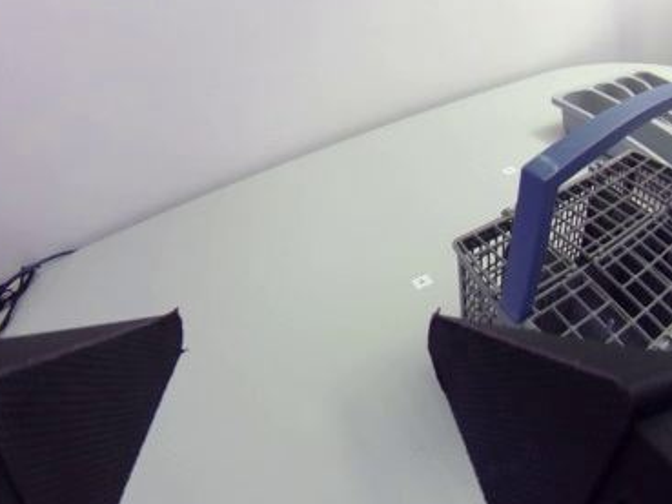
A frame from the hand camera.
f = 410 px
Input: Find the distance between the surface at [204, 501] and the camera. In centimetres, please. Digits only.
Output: 27.9
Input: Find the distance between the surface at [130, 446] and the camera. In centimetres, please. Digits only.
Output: 7.3
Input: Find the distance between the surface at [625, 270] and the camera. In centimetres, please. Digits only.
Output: 21.3
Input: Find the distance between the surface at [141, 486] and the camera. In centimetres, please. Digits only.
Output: 29.3
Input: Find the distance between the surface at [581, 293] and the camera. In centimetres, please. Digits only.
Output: 21.7
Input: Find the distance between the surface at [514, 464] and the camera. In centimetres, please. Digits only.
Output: 6.9
